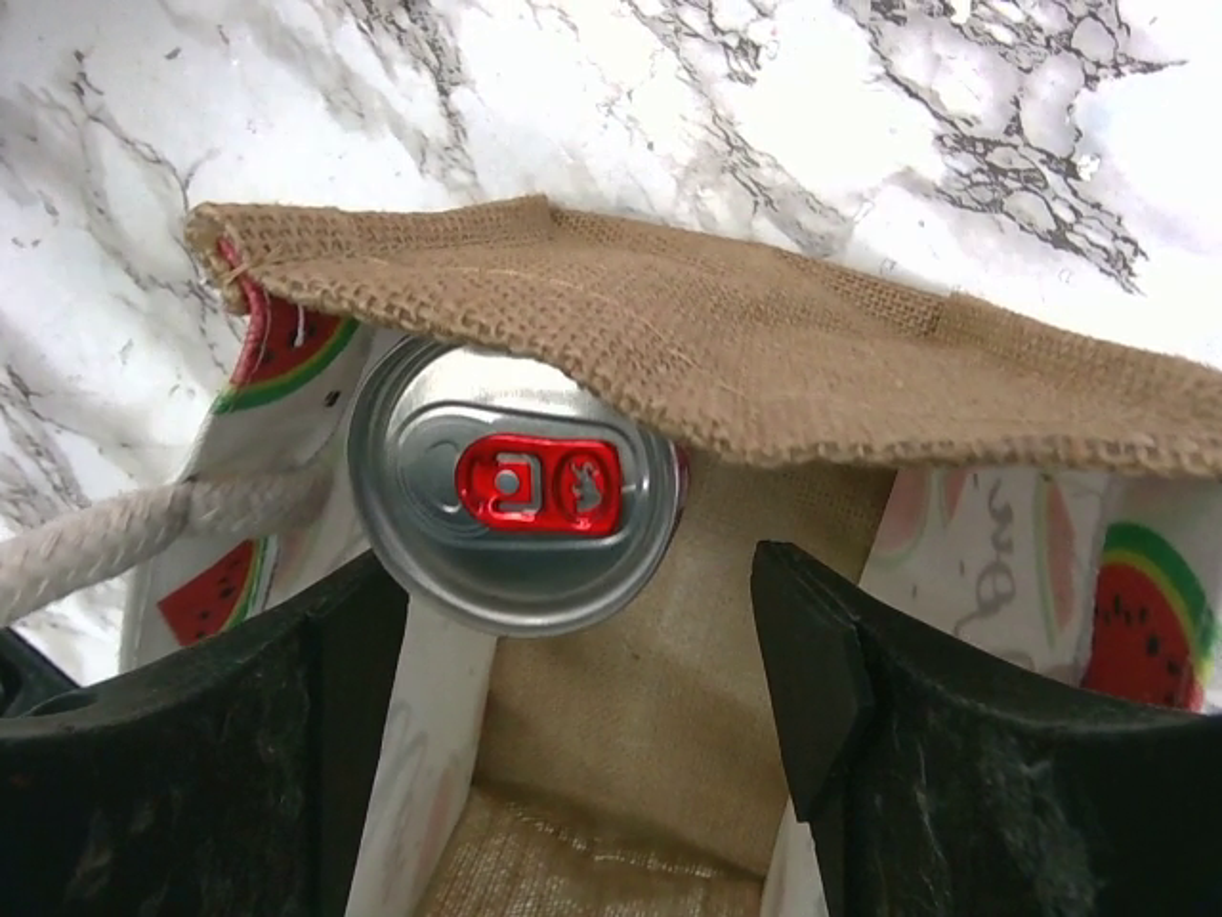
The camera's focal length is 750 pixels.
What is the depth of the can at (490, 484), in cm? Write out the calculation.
True size: about 5.1 cm
Opposite edges: (353, 409), (652, 574)
Size in the image = sqrt((652 - 353)^2 + (574 - 409)^2) = 342 px
Depth = focal length * true size / size in the image = 750 * 5.1 / 342 = 11.2 cm
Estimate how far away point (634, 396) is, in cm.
8.7
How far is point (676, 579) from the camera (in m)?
0.251
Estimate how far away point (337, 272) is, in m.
0.097
